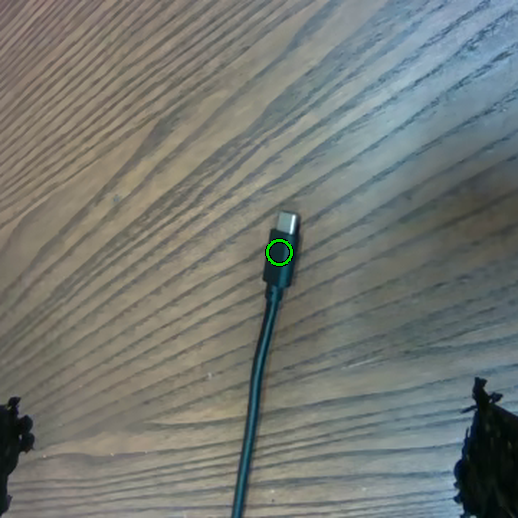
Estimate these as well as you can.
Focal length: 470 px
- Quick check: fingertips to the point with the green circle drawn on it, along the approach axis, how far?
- 0.086 metres
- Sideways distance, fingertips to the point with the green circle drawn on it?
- 0.012 metres to the right
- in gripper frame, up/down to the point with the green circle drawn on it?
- 0.001 metres up
